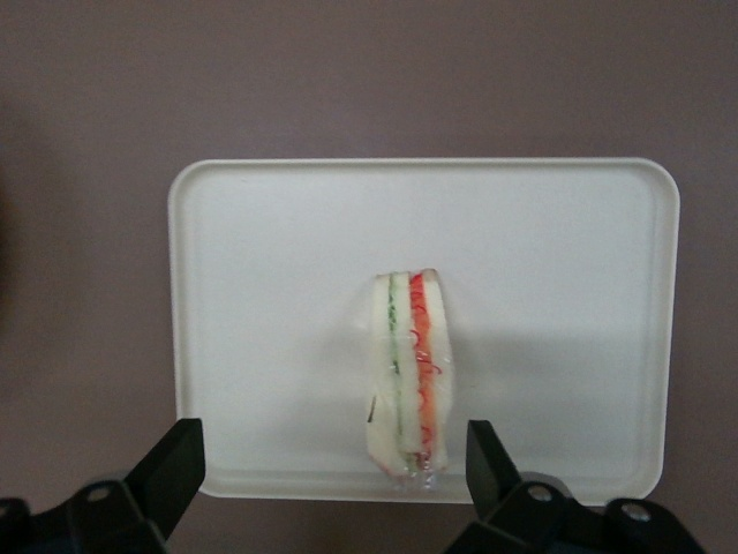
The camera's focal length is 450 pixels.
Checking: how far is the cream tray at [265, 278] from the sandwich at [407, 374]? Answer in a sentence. As the crow flies, the cream tray to the sandwich is 5.3 inches.
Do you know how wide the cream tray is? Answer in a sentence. To fit around the cream tray, the fingers should spread 10.6 inches.
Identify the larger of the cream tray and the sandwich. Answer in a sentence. Comparing the real dimensions of the cream tray and the sandwich, the bigger is the cream tray.
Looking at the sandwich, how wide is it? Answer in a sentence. The real-world width of the sandwich is close to 2.2 inches.
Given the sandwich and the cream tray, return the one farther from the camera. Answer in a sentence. Ranking the sandwich and the cream tray by depth, the farther comes out as the cream tray.
